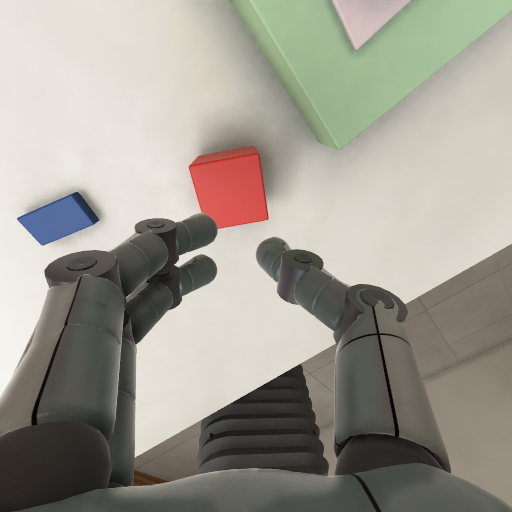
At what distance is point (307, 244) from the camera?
12.40 inches

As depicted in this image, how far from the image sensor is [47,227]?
26.6cm

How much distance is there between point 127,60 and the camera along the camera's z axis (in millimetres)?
213

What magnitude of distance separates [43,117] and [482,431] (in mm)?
2193

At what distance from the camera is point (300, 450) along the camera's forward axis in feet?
1.80

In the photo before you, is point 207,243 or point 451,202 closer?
point 207,243

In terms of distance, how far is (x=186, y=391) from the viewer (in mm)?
448

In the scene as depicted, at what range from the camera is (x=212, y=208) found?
0.22 m

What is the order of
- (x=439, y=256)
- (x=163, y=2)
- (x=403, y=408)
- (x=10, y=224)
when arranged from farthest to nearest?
(x=439, y=256), (x=10, y=224), (x=163, y=2), (x=403, y=408)

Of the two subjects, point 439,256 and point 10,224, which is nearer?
point 10,224

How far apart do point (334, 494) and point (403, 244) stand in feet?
1.15

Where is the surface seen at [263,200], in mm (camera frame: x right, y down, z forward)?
(7, -50, 221)

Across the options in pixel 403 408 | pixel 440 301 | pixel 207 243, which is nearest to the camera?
pixel 403 408

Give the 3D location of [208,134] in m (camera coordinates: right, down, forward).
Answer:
(-0.047, -0.121, 0.245)

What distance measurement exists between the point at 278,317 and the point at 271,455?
0.37 metres

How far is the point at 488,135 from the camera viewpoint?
264mm

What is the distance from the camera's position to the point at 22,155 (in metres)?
0.24

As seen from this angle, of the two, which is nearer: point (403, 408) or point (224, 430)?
point (403, 408)

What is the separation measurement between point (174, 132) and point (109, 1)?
0.10 m

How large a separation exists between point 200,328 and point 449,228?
14.52 inches

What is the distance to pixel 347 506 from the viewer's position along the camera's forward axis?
0.03 metres

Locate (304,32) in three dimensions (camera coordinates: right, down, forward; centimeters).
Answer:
(3.3, -15.1, 16.6)

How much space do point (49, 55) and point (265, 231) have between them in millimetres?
251
